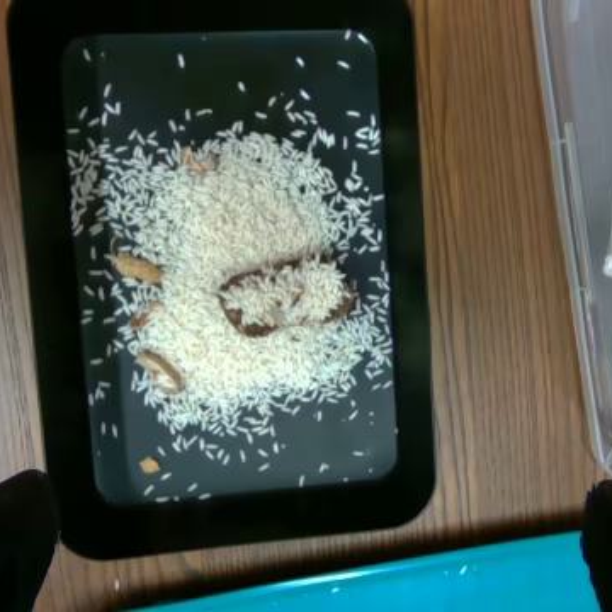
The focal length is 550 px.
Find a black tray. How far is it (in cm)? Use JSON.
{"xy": [376, 485], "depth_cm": 31.3}
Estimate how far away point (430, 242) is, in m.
0.312
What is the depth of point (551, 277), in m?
0.323
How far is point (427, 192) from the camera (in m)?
0.311
